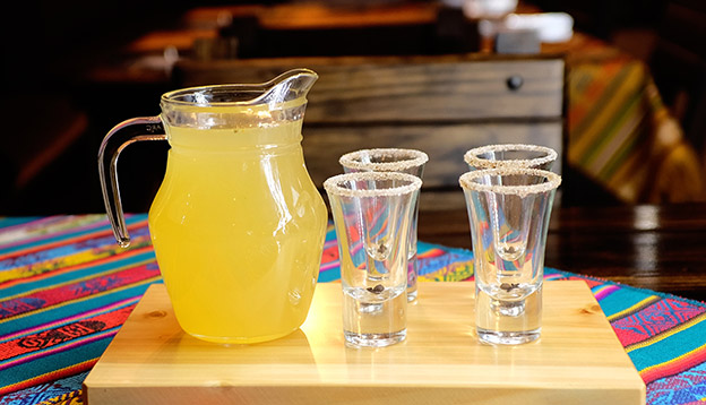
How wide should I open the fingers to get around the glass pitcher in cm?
That'd be about 12.0 centimetres.

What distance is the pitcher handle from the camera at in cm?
Estimated at 77.4 centimetres.

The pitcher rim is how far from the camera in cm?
Estimated at 78.1 centimetres.

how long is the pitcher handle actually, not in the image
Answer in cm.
Roughly 7.7 centimetres at its longest.

